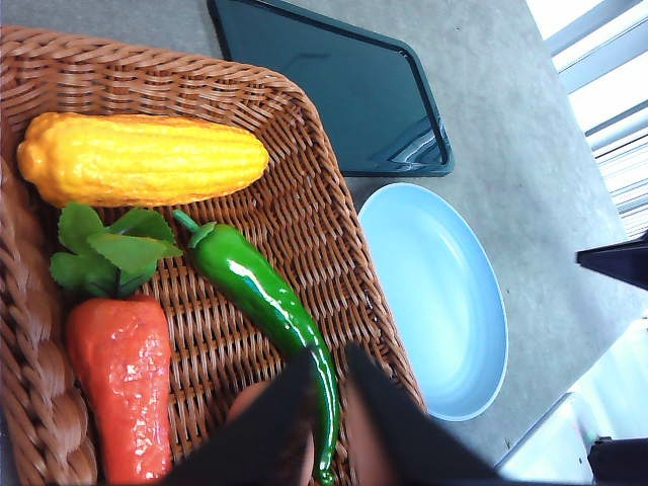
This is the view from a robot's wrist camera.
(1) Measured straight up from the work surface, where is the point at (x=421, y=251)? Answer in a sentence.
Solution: Measured up from the work surface, the point at (x=421, y=251) is at 0.0 cm.
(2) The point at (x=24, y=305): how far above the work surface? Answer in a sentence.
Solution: Relative to the work surface, the height of the point at (x=24, y=305) is 6.5 cm.
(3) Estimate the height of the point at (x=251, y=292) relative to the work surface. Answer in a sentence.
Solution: The point at (x=251, y=292) is 3.9 cm above the work surface.
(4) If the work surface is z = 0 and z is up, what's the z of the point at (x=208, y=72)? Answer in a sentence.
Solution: Relative to the work surface, the height of the point at (x=208, y=72) is 6.2 cm.
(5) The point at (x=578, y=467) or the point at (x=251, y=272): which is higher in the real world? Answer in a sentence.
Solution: Of the point at (x=578, y=467) and the point at (x=251, y=272), the point at (x=251, y=272) is higher.
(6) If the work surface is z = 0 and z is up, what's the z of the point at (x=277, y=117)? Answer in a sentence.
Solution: Relative to the work surface, the height of the point at (x=277, y=117) is 4.6 cm.
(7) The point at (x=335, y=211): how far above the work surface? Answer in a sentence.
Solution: Measured up from the work surface, the point at (x=335, y=211) is at 5.7 cm.
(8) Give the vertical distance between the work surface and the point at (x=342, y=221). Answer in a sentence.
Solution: The point at (x=342, y=221) is 6.0 cm above the work surface.
